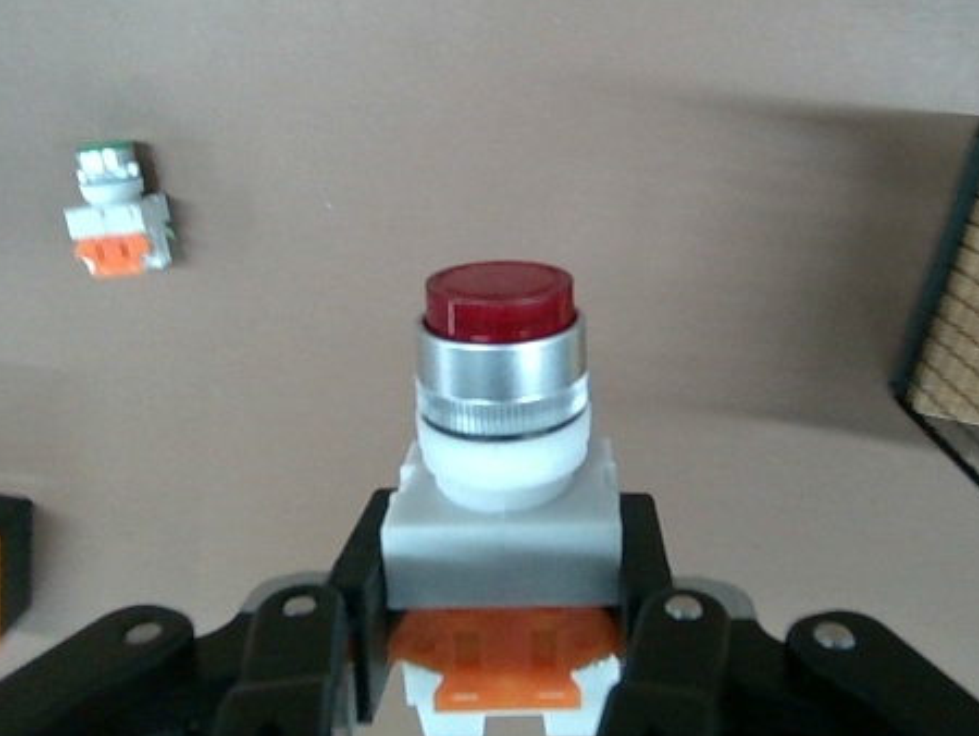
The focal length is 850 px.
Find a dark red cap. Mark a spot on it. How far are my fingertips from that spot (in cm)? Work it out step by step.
Where the fingertips would meet: pixel (510, 567), depth ≈ 16.4 cm
Dark red cap: pixel (492, 303), depth ≈ 12.7 cm
Ahead = object depth - fingertip depth = 12.7 - 16.4 = -3.7 cm
Right of the fingertips ≈ 0.0 cm
Down from the fingertips ≈ -5.4 cm
Total distance = √(ahead² + right² + down²) = √((-3.7)² + 0.0² + (-5.4)²) = 6.5 cm
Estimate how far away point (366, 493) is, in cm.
47.2
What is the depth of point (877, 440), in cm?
47.0
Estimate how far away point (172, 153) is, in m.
0.422
